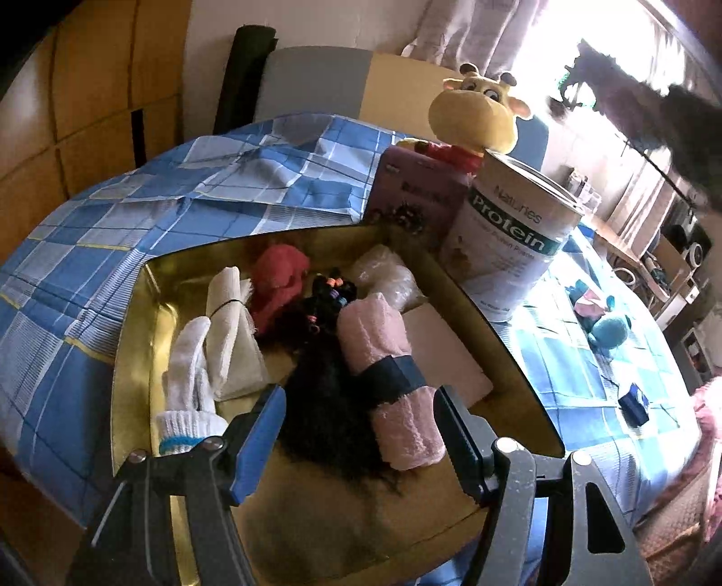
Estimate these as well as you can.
The distance from the camera to the white glove at (x=187, y=379) is 0.14 m.
The camera is separated from the surface at (x=248, y=319) by 0.20 m.
The vector from the protein can at (x=515, y=244) to the white glove at (x=187, y=379) has a length of 0.29 m.
Looking through the camera, the yellow giraffe plush at (x=478, y=113) is about 0.22 m away.
The red cloth at (x=277, y=279) appears at a camera distance of 0.22 m.
The estimated depth of the pink carton at (x=415, y=189) from the camera is 0.28 m.
Of the gold-lined box at (x=135, y=324) and the protein can at (x=515, y=244), the shallower in depth is the gold-lined box.
Taking depth into account, the gold-lined box at (x=135, y=324) and the tied white cloth roll at (x=229, y=329) are 0.09 m apart.
